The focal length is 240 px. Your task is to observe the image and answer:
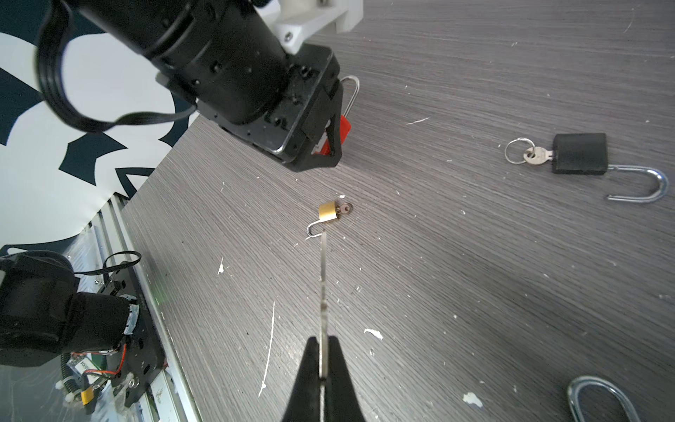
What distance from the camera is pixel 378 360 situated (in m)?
0.195

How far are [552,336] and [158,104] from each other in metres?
0.680

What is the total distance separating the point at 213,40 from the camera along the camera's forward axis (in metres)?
0.109

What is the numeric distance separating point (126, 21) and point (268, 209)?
0.763 ft

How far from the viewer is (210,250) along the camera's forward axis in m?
0.329

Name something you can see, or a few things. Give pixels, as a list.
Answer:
- key [323, 285]

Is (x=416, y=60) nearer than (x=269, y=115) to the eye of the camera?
No

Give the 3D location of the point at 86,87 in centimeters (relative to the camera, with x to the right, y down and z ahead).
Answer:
(-42.3, -21.3, 42.4)

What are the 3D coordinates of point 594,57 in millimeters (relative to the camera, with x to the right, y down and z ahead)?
(250, -134, 218)

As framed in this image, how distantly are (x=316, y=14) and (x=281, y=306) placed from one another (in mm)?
237

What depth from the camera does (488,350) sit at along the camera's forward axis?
0.170m

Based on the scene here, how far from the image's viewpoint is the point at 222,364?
0.834 feet

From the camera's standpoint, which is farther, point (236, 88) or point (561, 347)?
point (561, 347)

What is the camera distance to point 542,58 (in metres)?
0.237

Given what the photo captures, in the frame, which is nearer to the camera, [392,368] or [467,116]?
[392,368]

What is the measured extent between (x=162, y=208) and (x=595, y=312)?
1.769 ft

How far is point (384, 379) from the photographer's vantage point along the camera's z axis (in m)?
0.189

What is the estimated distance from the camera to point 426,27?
322 millimetres
